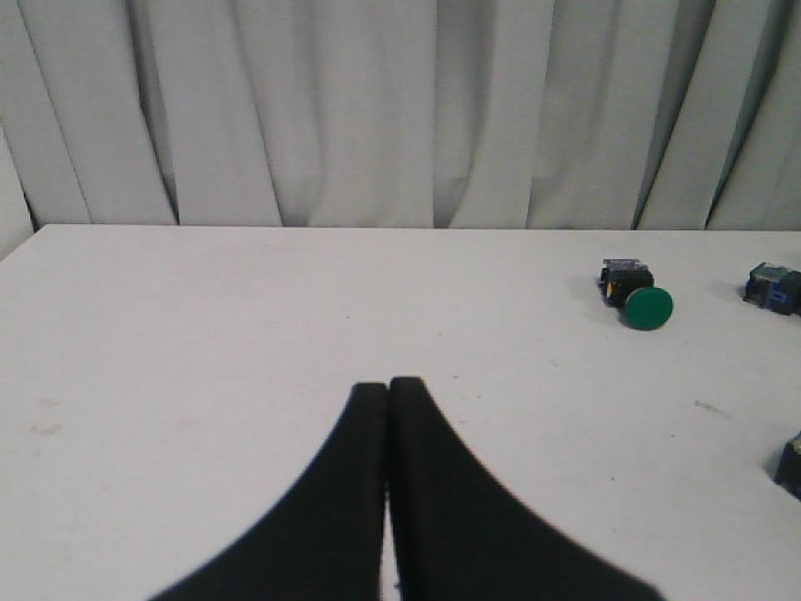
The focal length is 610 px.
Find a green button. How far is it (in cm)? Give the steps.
Pixel: (648, 306)
Opposite edges: (623, 308), (672, 308)
Size in the image = 672 - 623 = 49 px
Physical size ~ 3.8 cm
Distance from the camera = focal length * physical size / size in the image = 610 * 3.8 / 49 = 47.3 cm
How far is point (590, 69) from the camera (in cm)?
59.2
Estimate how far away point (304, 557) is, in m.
0.065
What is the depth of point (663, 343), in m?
0.507
